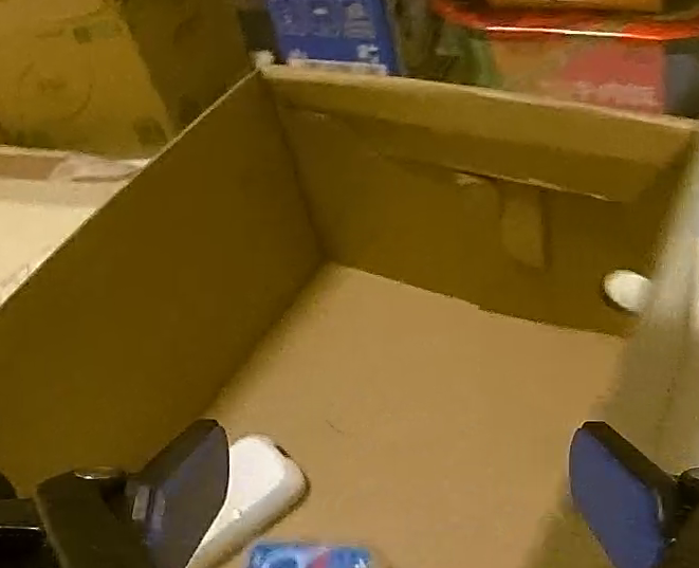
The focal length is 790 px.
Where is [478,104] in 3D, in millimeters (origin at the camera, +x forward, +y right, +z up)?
(306, 51, 71)

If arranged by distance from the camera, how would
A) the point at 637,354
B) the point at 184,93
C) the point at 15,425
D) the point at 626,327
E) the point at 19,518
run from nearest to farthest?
the point at 19,518 → the point at 637,354 → the point at 15,425 → the point at 626,327 → the point at 184,93

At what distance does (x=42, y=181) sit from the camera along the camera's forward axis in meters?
1.159

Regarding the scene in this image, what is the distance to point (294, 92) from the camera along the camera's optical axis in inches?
14.18

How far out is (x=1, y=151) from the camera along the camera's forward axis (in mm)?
1259

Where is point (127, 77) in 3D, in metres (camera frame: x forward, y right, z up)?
(1.106, -0.330, 0.299)

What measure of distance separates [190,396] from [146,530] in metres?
0.288

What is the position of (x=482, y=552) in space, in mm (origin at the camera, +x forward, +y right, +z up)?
(305, 53, -109)

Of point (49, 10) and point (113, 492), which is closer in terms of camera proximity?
point (113, 492)

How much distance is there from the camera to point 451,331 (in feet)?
1.283

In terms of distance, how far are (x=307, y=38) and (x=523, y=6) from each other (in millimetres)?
154

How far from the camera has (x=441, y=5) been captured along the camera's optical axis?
0.450 metres

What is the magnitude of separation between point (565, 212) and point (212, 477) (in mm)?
235

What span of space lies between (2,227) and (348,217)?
86.6 centimetres

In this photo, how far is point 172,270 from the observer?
1.150 feet

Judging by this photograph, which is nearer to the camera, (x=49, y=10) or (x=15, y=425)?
(x=15, y=425)

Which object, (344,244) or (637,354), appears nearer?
(637,354)

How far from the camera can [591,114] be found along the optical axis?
0.280 metres

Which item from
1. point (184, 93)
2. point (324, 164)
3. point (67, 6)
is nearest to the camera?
point (324, 164)

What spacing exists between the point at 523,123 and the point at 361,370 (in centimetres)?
15.1

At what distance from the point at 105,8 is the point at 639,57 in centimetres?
83.8

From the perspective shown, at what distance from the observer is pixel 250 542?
33.3cm

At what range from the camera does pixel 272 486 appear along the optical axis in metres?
0.333
